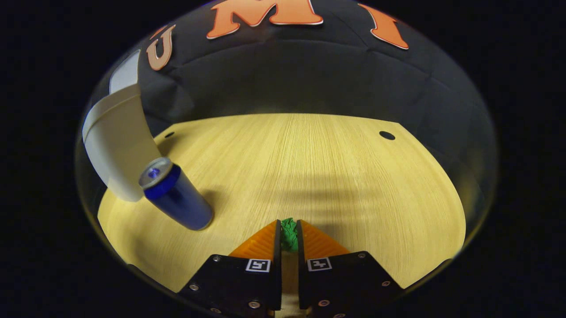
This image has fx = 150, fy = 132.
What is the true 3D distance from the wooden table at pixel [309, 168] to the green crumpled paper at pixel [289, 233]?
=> 0.151 meters
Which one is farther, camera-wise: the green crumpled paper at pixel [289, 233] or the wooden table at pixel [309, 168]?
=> the wooden table
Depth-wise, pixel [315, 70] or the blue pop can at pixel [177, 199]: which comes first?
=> the blue pop can at pixel [177, 199]
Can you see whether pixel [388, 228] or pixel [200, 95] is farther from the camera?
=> pixel [200, 95]
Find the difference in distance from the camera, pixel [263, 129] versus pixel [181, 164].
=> 0.104 meters
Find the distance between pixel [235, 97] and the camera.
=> 0.436 meters
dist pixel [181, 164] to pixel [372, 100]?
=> 0.617 meters
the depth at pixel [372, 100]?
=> 0.368 meters
